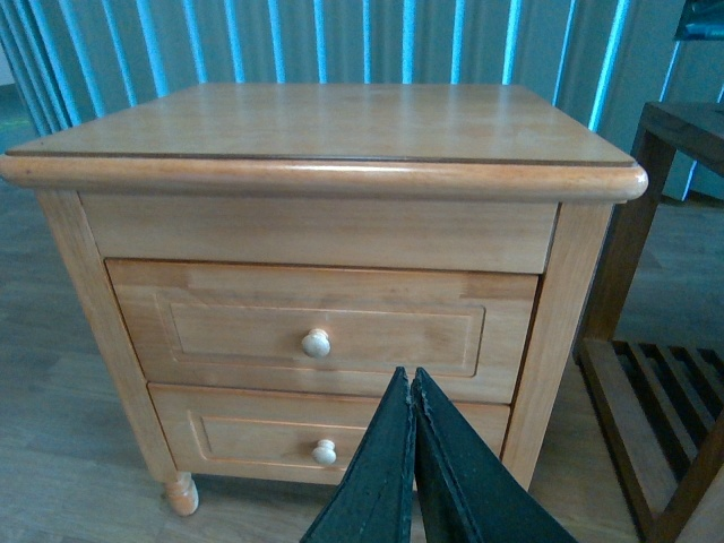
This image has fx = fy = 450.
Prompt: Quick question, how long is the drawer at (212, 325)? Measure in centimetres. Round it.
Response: ~37 centimetres.

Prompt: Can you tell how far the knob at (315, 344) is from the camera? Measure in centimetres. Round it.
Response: ~39 centimetres.

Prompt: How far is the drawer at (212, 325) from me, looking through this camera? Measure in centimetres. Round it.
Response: ~42 centimetres.

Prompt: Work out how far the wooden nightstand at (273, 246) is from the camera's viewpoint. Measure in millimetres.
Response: ~363 millimetres.

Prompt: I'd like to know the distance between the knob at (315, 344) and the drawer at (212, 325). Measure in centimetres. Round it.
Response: ~10 centimetres.

